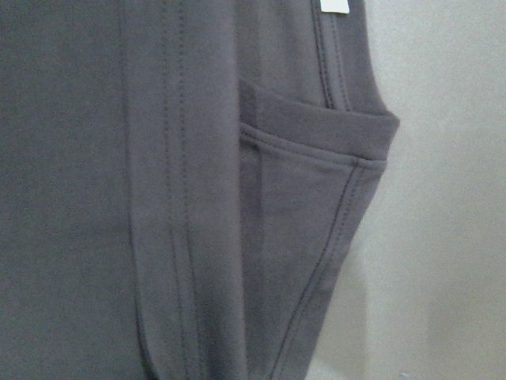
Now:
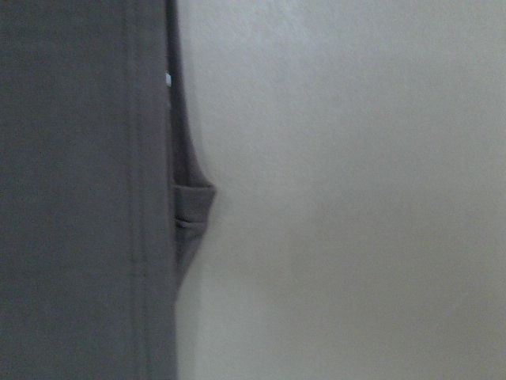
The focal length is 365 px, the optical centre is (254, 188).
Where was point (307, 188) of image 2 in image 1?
[499, 121]
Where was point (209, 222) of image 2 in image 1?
[390, 161]
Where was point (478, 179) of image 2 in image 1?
out of view
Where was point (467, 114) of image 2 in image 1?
out of view
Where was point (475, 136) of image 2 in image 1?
out of view
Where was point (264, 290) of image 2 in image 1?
[450, 247]
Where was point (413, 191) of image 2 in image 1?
out of view
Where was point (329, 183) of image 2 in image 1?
out of view
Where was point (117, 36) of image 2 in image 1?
out of view
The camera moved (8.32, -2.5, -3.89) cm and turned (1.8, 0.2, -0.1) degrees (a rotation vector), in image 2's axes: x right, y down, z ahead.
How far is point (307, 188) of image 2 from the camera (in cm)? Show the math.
Match in image 1: (499, 121)
Lens distortion: small
Corrected for the turn = (499, 121) rotated by (-1.8, -0.2, 0.1) degrees = (496, 133)
Shift in x = 496 - 307 = 189 px
Pixels from centre = 496 - 254 = 242 px
Depth = (focal length * move right - pixels from centre * move ahead) / shift = (365 * 8.32 - 242 * (-3.89)) / 189 = (3036.8 - (-941.38)) / 189 = 3978.18 / 189 = 21.0 cm
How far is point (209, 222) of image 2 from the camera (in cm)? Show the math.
Match in image 1: (390, 161)
Lens distortion: small
Corrected for the turn = (390, 161) rotated by (-1.8, -0.2, 0.1) degrees = (388, 173)
Shift in x = 388 - 209 = 179 px
Pixels from centre = 388 - 254 = 134 px
Depth = (focal length * move right - pixels from centre * move ahead) / shift = (365 * 8.32 - 134 * (-3.89)) / 179 = (3036.8 - (-521.26)) / 179 = 3558.06 / 179 = 19.9 cm
